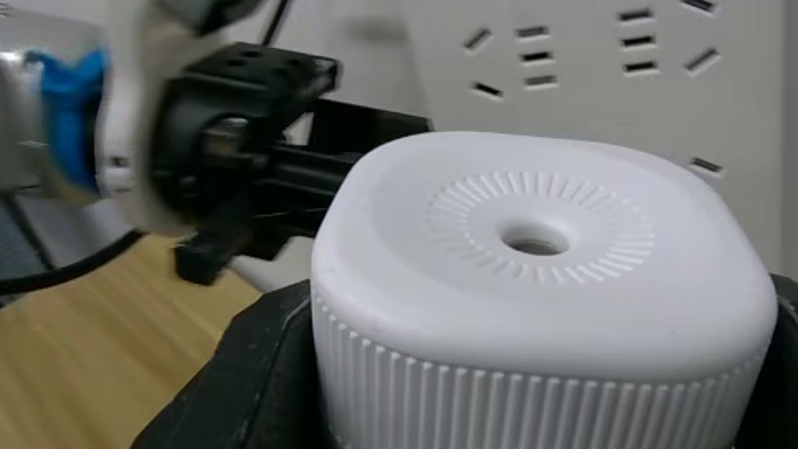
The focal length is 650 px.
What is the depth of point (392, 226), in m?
0.079
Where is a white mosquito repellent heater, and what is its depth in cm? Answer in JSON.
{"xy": [537, 324], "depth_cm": 6.6}
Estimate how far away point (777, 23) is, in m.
0.144
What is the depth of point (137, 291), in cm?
56.9
